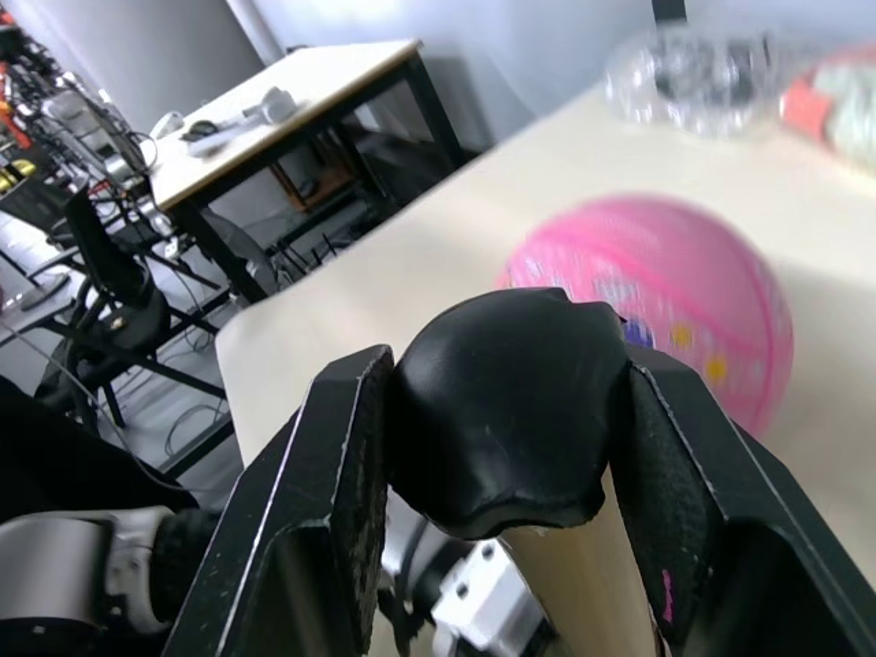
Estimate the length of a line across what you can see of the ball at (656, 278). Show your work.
Actual size ≈ 13.9 cm
Endpoints: (556, 217), (792, 361)
Size in pixels = √((792 − 556)² + (361 − 217)²) = 276 px
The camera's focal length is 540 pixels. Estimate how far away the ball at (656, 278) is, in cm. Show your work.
Distance = focal length × actual size / size in pixels = 540 × 13.9 / 276 = 27.2 cm
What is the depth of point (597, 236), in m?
0.28
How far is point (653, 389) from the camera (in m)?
0.07
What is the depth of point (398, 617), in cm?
27.5
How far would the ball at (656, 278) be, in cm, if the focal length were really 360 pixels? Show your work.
Distance = focal length × actual size / size in pixels = 360 × 13.9 / 276 = 18.1 cm
